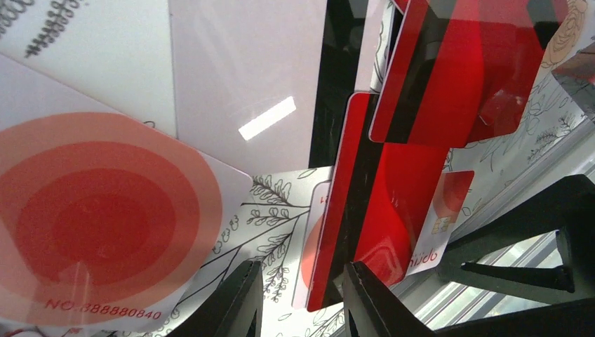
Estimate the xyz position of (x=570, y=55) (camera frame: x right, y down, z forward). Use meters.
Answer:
(0.124, -0.051, 0.137)

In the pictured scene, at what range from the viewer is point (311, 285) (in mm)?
113

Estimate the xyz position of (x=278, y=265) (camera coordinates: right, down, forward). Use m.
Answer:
(-0.007, 0.033, 0.102)

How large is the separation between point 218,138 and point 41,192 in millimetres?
37

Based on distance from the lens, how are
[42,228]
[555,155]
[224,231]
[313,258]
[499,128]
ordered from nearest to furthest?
[42,228] < [224,231] < [313,258] < [499,128] < [555,155]

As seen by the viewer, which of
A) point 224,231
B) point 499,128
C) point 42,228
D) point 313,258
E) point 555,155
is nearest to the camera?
point 42,228

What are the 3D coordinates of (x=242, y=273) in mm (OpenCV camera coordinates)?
(-15, 29, 82)

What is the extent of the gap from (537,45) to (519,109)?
26 millimetres

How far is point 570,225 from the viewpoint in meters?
0.135

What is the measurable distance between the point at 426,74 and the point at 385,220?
5.5 centimetres

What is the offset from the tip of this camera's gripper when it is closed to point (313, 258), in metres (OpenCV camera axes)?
(0.004, -0.002, 0.013)

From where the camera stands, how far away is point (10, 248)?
0.201 ft

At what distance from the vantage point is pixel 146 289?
0.080m

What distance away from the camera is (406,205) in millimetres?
121

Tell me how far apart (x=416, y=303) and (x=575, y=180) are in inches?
3.77

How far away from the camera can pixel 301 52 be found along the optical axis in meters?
0.075

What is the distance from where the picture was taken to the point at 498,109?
12.5 centimetres

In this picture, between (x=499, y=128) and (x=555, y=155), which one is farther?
(x=555, y=155)

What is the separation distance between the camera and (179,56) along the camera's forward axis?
0.063 meters

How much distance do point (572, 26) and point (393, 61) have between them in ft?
0.328

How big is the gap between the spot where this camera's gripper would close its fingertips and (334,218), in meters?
0.022

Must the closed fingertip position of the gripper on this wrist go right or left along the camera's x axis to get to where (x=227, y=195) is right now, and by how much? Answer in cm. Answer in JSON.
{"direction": "left", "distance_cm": 2.1}

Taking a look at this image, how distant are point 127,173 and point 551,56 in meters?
0.167

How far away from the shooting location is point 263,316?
109mm

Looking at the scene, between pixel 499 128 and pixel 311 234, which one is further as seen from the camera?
pixel 499 128

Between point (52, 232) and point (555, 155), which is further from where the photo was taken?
point (555, 155)

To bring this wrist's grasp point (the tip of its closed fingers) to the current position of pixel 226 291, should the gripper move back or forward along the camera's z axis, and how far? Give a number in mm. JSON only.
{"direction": "back", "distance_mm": 23}
